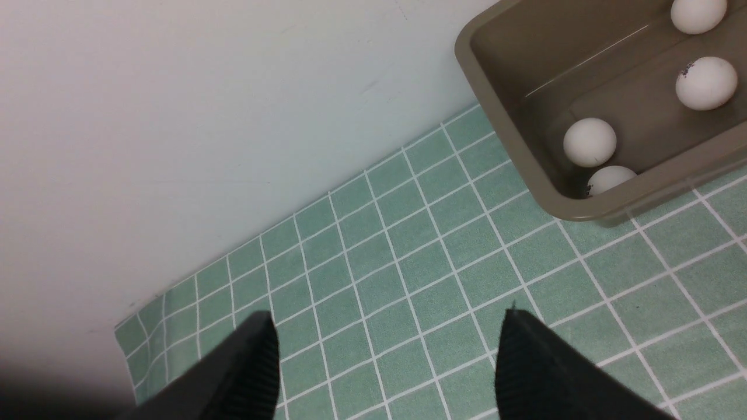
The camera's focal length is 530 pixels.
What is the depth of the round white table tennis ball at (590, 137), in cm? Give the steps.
Physical size ≈ 4.0 cm
Edges: (590, 118), (590, 167)
Size in pixels = 167 - 118 = 49 px
Distance from the camera = focal length · physical size / size in pixels = 530 · 4.0 / 49 = 43.3 cm
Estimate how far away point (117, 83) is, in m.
0.416
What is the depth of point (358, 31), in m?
0.438
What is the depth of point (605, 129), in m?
0.424
